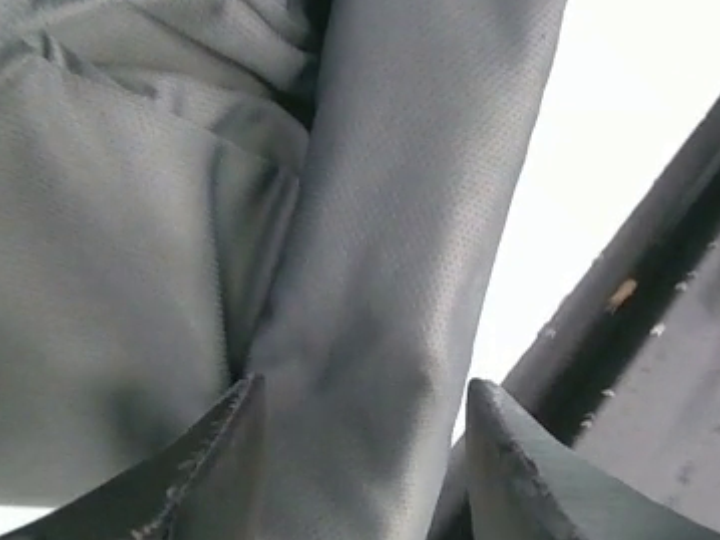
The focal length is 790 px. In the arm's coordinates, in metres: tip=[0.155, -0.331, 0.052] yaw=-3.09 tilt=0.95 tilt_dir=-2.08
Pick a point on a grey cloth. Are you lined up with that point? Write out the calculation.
Grey cloth: at (123, 113)
Where the gripper would land if lowered vertically: (300, 378)
Gap right in the picture ≈ -0.032 m
Gap up in the picture ≈ 0.055 m
Picture right, in the arm's axes = (cos(yaw), sin(yaw)) = (cos(-3.09), sin(-3.09)) = (-0.999, -0.052)
Picture up, in the arm's axes = (-sin(yaw), cos(yaw)) = (0.052, -0.999)
Move = gap right · picture right + gap up · picture up = -0.032 · (-0.999, -0.052) + 0.055 · (0.052, -0.999) = (0.035, -0.053) m
Target = tip + move = (0.155, -0.331) + (0.035, -0.053) = (0.190, -0.384) m
Length of the move = √(0.035² + (-0.053)²) = 0.064 m
Lined up (within 0.02 m)? 0.064 ≥ 0.02, so no
